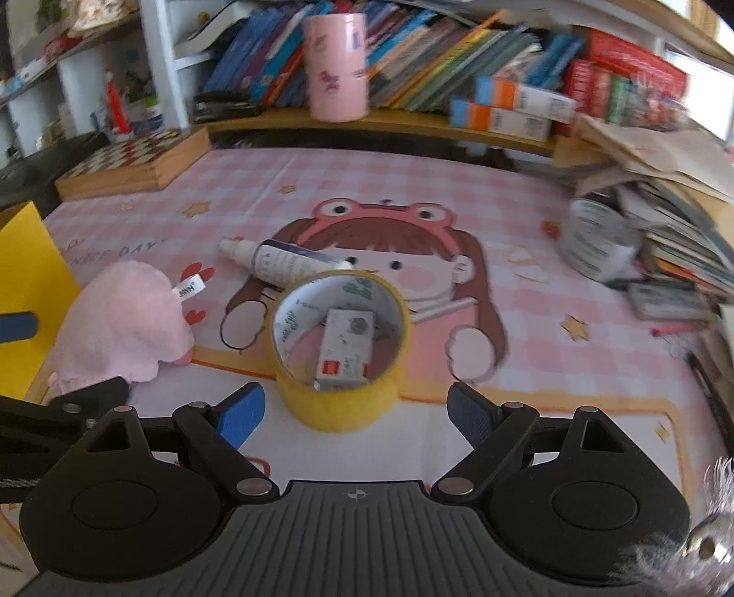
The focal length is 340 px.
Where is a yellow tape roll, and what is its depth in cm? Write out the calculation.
Location: (340, 354)
Edge pixels: (331, 271), (353, 429)
Size in pixels = √((353 − 331)² + (429 − 271)²) = 160 px
Physical size ≈ 9.5 cm
Distance = focal length × physical size ÷ size in pixels = 340 × 9.5 ÷ 160 = 20.2 cm
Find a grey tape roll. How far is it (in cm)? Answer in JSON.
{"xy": [597, 239], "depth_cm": 24.2}
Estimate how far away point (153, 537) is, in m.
0.038
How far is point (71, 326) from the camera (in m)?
0.153
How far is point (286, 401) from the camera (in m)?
0.184
